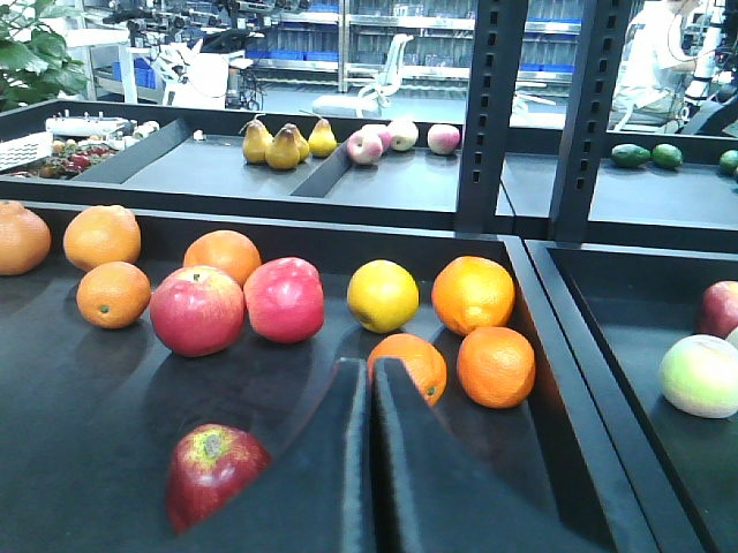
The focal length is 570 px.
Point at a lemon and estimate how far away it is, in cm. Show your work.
Position in the image: (383, 296)
Endpoints: (361, 266), (404, 324)
Span in pixels = sqrt((404 - 361)**2 + (324 - 266)**2) = 72 px
Real span ~ 8.3 cm
Depth = focal length * real span / span in pixels = 570 * 8.3 / 72 = 65.7 cm
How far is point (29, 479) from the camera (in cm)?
44.7
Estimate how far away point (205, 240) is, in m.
0.700
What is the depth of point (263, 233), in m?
0.805
